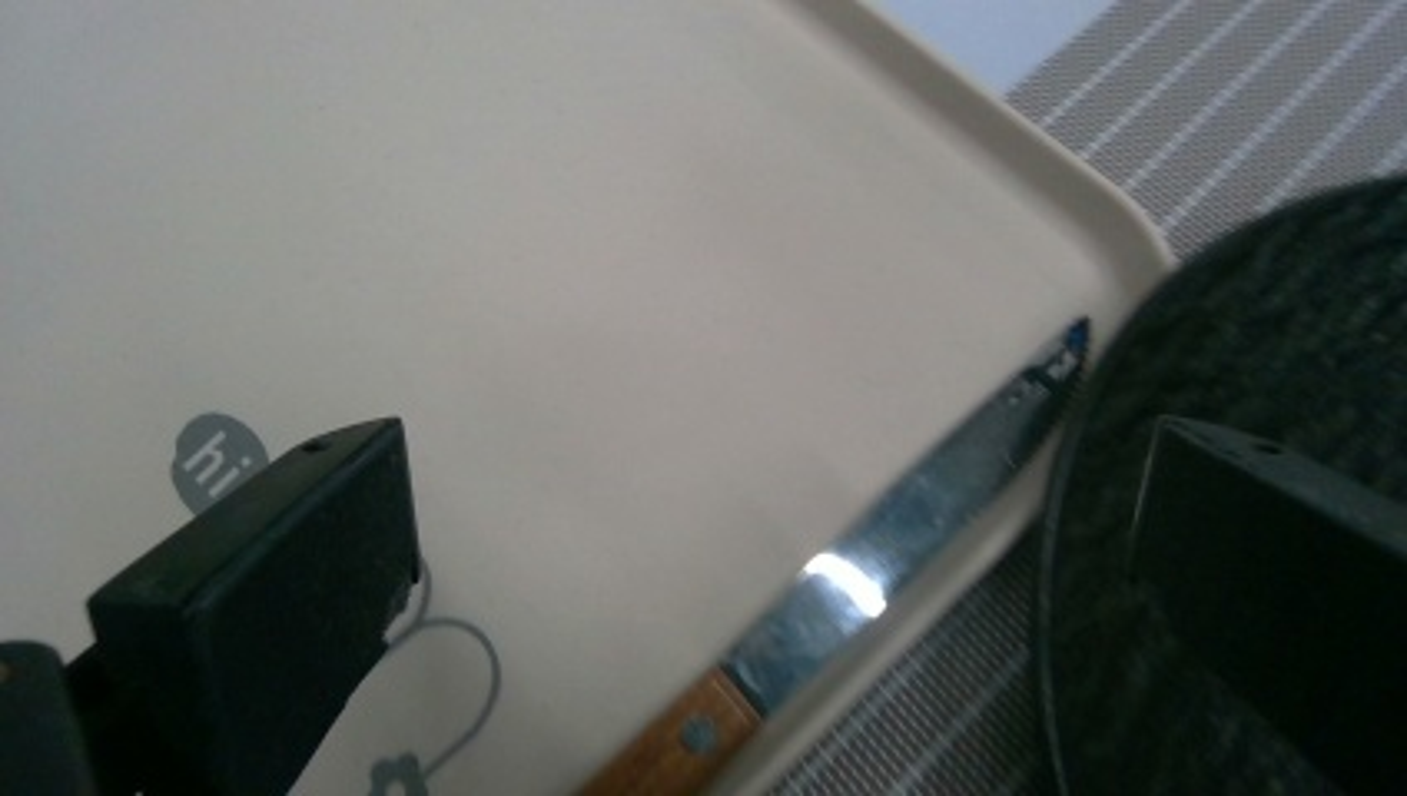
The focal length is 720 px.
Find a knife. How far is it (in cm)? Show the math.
Position in the image: (857, 572)
Endpoints: (826, 547), (885, 606)
Size in the image = sqrt((885 - 826)^2 + (606 - 547)^2) = 83 px
Actual size: about 1.6 cm
Distance from the camera = focal length * actual size / size in the image = 720 * 1.6 / 83 = 13.9 cm
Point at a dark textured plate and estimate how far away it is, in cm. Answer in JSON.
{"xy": [1259, 349], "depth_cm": 13.9}
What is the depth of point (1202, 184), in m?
0.175
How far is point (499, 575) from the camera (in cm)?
14.3
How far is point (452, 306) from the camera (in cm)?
16.3
